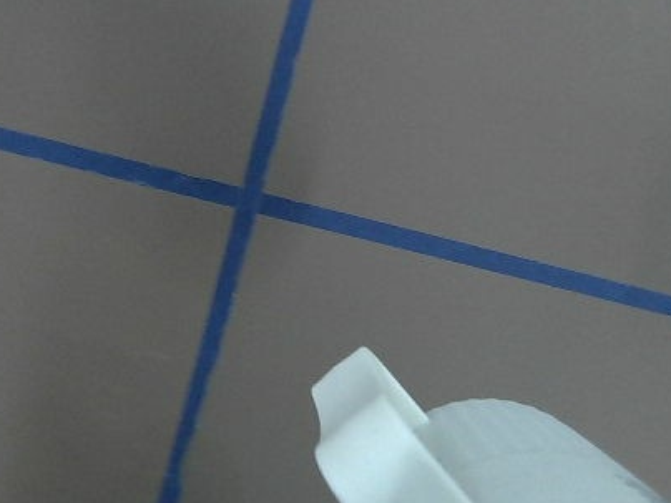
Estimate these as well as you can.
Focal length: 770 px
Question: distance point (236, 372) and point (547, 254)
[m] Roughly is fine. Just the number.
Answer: 0.16

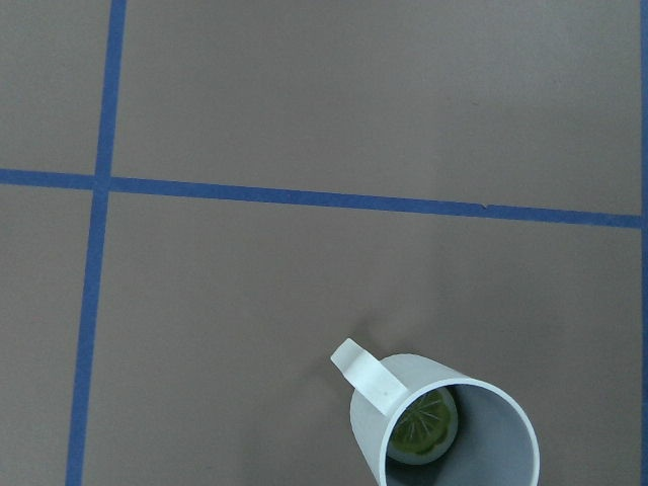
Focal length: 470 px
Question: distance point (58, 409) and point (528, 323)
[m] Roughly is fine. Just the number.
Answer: 0.32

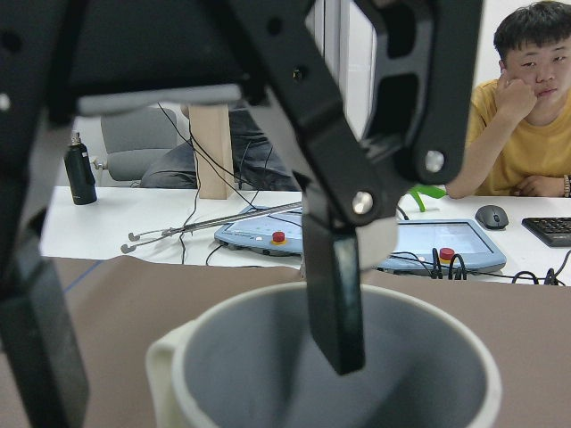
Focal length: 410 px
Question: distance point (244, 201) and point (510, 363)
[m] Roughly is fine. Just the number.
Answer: 0.92

